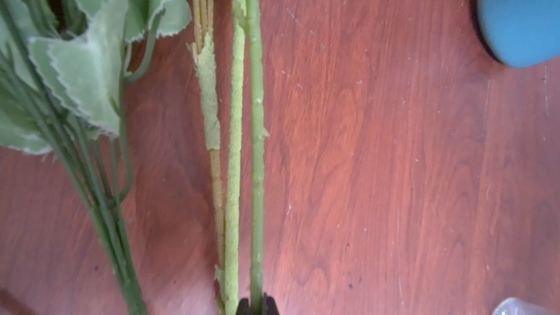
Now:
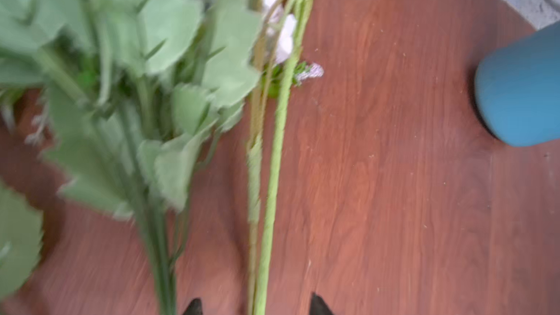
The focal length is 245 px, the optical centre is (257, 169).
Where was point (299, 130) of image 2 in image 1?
[272, 51]
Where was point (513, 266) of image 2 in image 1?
[502, 195]
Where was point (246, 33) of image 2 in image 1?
out of view
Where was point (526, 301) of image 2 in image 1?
[511, 229]
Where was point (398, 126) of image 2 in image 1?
[390, 46]
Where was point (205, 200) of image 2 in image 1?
[156, 140]
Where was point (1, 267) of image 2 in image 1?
out of view
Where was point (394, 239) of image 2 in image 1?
[383, 175]
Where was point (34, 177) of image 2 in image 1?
out of view
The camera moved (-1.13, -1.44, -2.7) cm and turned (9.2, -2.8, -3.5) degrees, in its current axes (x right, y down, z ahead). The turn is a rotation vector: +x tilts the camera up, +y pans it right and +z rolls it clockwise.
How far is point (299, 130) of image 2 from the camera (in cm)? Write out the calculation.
Match in image 1: (272, 51)
Lens distortion: small, but non-square pixels can throw off triangulation
Depth ≈ 18.3 cm
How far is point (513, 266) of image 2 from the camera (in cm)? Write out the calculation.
Match in image 1: (502, 195)
Lens distortion: small, but non-square pixels can throw off triangulation
Depth ≈ 23.8 cm
